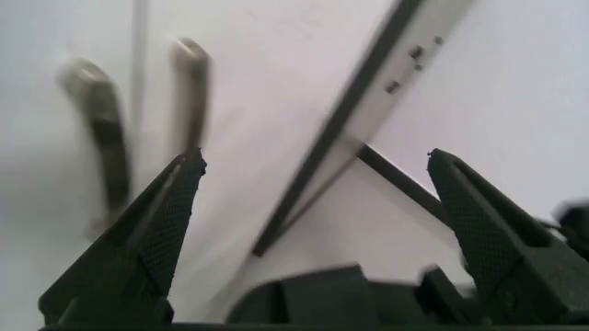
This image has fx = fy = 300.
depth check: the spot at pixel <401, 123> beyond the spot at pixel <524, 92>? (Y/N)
Y
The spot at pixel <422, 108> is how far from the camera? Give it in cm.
116.9
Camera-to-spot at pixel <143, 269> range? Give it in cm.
7.7
